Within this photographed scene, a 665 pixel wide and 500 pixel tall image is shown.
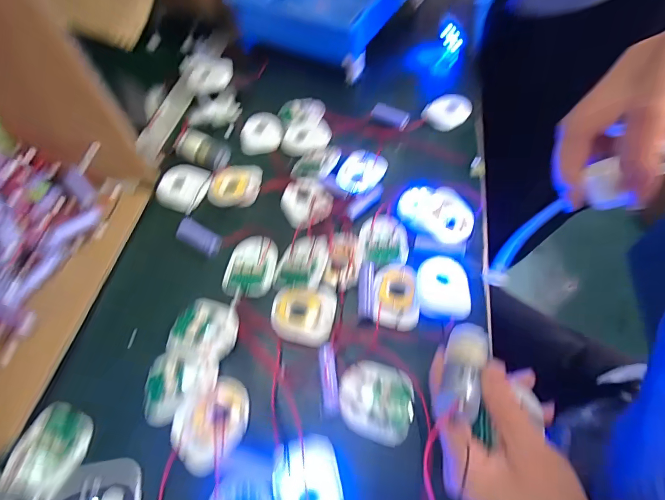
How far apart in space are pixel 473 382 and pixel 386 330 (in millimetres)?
115

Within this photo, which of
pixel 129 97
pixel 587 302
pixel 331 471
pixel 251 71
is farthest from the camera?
pixel 587 302

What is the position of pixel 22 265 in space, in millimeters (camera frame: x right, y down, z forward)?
(-306, 15, 361)

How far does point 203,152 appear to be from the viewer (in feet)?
1.495

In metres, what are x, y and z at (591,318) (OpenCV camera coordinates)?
(0.804, 0.213, 1.134)

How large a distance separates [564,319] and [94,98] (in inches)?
51.78

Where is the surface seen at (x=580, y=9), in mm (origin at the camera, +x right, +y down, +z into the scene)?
(302, -294, 446)

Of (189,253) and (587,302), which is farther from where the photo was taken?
(587,302)

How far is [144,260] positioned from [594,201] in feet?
1.253

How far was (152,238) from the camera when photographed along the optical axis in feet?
1.267

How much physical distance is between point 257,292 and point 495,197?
1.618 ft

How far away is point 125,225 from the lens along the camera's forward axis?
390 millimetres

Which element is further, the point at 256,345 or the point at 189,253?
the point at 189,253

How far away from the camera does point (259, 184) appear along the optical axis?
1.410 feet

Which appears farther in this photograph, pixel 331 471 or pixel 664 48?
pixel 331 471

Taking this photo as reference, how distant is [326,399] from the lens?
0.973 feet

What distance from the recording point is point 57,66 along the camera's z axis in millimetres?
328

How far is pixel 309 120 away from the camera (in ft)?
1.631

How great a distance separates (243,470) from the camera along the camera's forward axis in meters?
0.269

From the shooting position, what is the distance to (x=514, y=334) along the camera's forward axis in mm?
549

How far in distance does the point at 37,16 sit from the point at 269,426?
0.372 metres

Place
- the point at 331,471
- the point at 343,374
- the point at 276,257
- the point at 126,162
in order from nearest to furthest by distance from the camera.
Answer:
1. the point at 331,471
2. the point at 343,374
3. the point at 276,257
4. the point at 126,162

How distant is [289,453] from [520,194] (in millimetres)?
581
